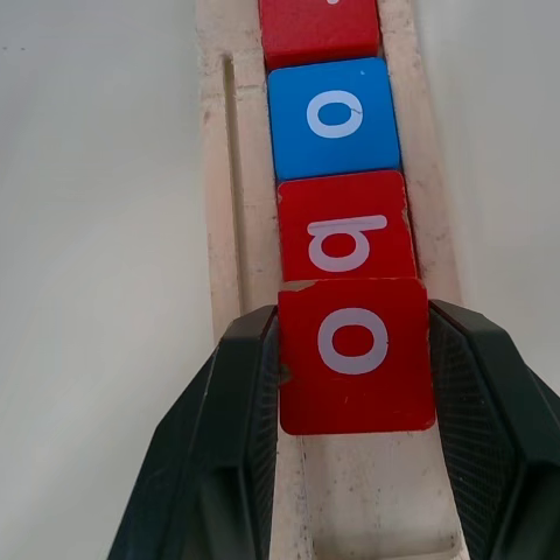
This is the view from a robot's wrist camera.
From the image, the width of the blue block at (333, 125) is estimated at 3 cm.
The range from the camera to the blue block at (333, 125) is 12 cm.
